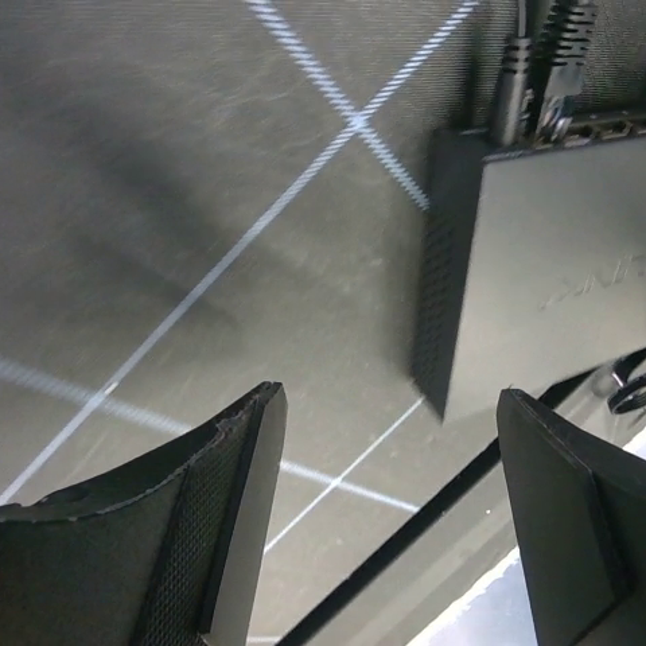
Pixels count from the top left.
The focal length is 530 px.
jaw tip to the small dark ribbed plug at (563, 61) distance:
9.9 centimeters.
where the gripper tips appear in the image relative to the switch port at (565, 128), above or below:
Below.
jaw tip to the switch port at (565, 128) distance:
8.9 centimeters.
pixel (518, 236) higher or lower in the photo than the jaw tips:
Higher.
